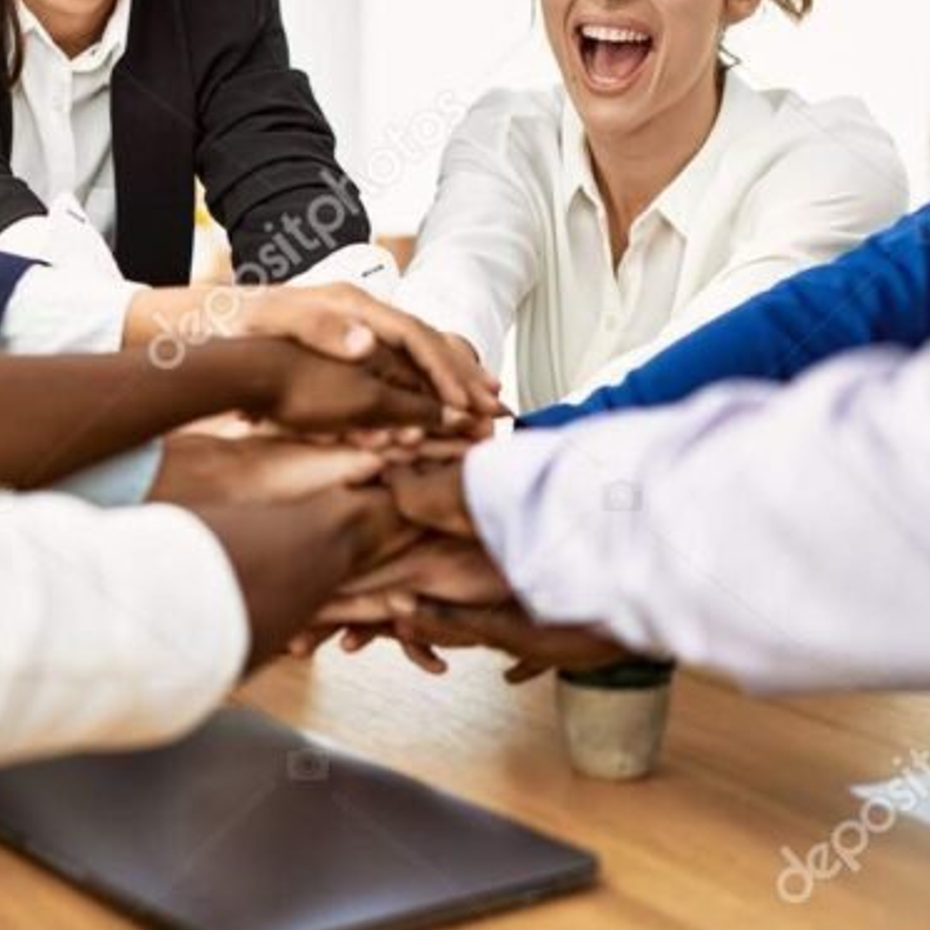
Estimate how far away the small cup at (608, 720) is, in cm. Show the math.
Edge pixels: (617, 661), (616, 783)
Physical span ≈ 7.1 cm
Span in pixels = √((617 - 616)² + (783 - 661)²) = 122 px
Focal length ≈ 2240 px
Depth = focal length · physical span / span in pixels = 2240 · 7.1 / 122 = 130.4 cm
